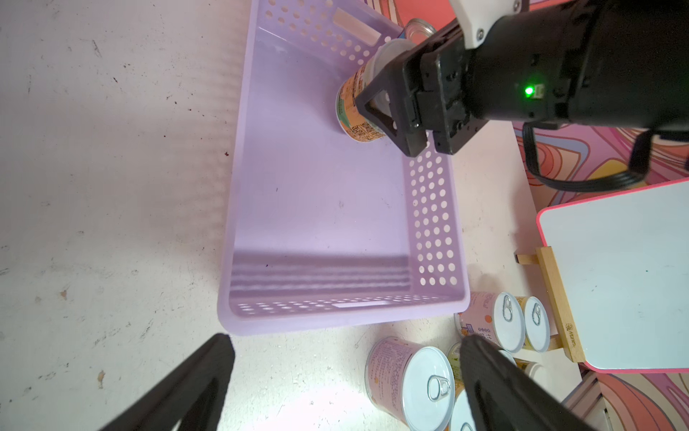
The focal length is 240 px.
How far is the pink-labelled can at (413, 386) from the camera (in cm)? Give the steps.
True size ≈ 9.5 cm
Edges: (365, 373), (454, 397)
Size in pixels = √((454 − 365)² + (397 − 373)²) = 92 px
Distance from the camera = focal length × true size / size in pixels = 240 × 9.5 / 92 = 24.8 cm
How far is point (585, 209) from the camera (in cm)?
45.2
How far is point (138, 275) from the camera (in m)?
0.195
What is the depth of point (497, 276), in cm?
44.7
